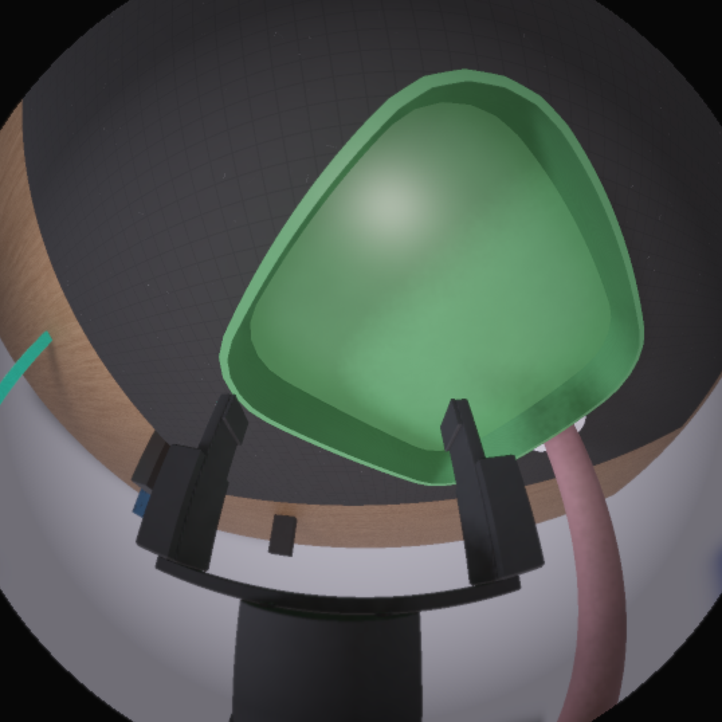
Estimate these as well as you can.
**What depth does the camera see the bin at (x=440, y=285) at? In centimeters, please. Just the number.**
18.0

**What's the depth to point (x=474, y=196)? In centimeters, please. Just the number.**
13.7

**Depth reading at point (x=420, y=452)? In centimeters, please. Just the number.**
31.4

**point (x=254, y=400) further than 33cm from cam**
no

